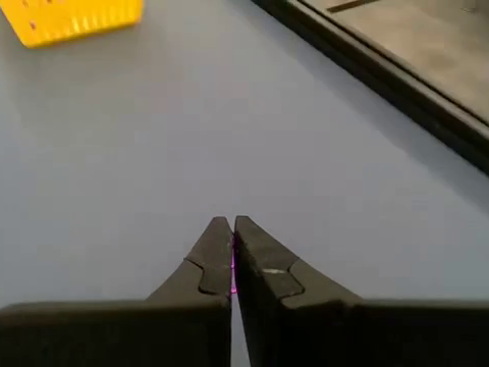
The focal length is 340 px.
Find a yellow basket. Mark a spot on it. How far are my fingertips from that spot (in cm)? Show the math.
Where the fingertips would meet: at (229, 239), depth ≈ 10.9 cm
Yellow basket: at (49, 21), depth ≈ 22.8 cm
Forward = object depth - fingertip depth = 22.8 - 10.9 = 11.9 cm
Right of the fingertips ≈ -11.2 cm
Down from the fingertips ≈ -12.9 cm
Straight-line distance = sqrt(forward^2 + right^2 + down^2) = sqrt(11.9^2 + (-11.2)^2 + (-12.9)^2) = 20.8 cm
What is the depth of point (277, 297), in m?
0.062
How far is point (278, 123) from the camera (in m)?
0.207
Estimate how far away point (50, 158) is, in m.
0.180
